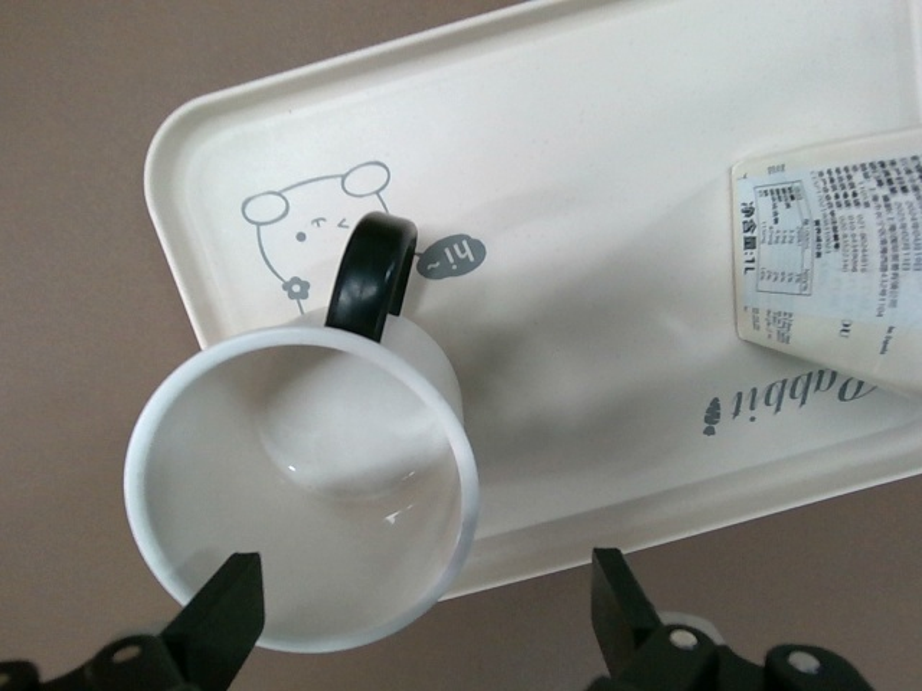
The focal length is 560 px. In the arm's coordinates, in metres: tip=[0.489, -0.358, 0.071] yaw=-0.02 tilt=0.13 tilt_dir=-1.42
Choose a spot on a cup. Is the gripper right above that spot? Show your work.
Cup: at (300, 497)
Spot straight below the gripper: (430, 562)
Offset right in the image ≈ -0.051 m
Offset up in the image ≈ -0.001 m
Image right, in the arm's axes = (cos(yaw), sin(yaw)) = (cos(-0.02), sin(-0.02)) = (1.000, -0.020)
Image up, in the arm's axes = (-sin(yaw), cos(yaw)) = (0.020, 1.000)
Move = offset right * image right + offset up * image up = -0.051 * (1.000, -0.020) + (-0.001) * (0.020, 1.000) = (-0.051, 0.000) m
New position = tip + move = (0.489, -0.358) + (-0.051, 0.000) = (0.438, -0.358) m
Distance to move = sqrt((-0.051)^2 + 0.000^2) = 0.051 m
Lined up (within 0.02 m)? 0.051 >= 0.02, so no
